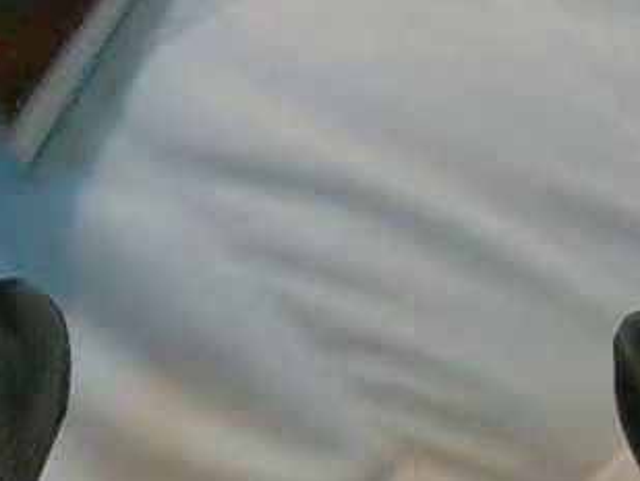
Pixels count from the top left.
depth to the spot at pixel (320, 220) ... 196 millimetres
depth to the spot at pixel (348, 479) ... 159 millimetres
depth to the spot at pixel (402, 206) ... 204 millimetres
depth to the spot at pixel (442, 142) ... 225 millimetres
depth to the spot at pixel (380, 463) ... 162 millimetres
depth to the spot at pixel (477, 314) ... 184 millimetres
